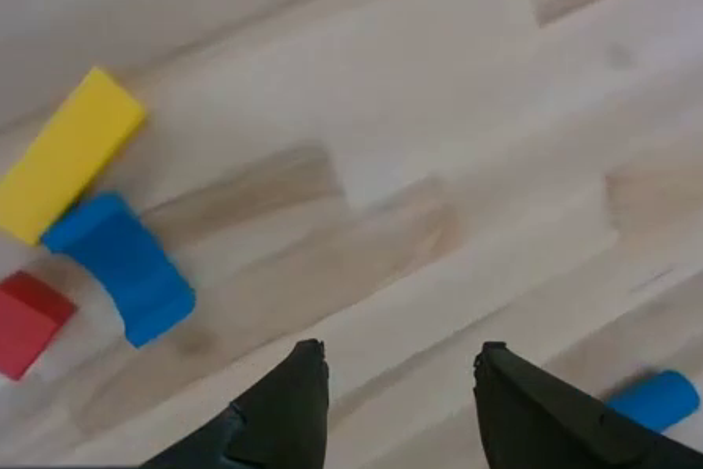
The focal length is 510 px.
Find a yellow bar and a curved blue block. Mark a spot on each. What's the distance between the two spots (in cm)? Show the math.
Yellow bar: at (62, 151), depth ≈ 20.3 cm
Curved blue block: at (123, 268), depth ≈ 22.0 cm
Offset across the image ≈ 5.0 cm
Depth offset = 22.0 − 20.3 = 1.7 cm
Distance = √(offset across the image² + depth offset²) = √(5.0² + 1.7²) = 5.3 cm
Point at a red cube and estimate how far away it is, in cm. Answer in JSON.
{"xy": [11, 323], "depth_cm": 19.9}
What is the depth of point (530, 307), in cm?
29.7
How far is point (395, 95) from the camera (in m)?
0.25
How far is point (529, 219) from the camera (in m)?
0.28
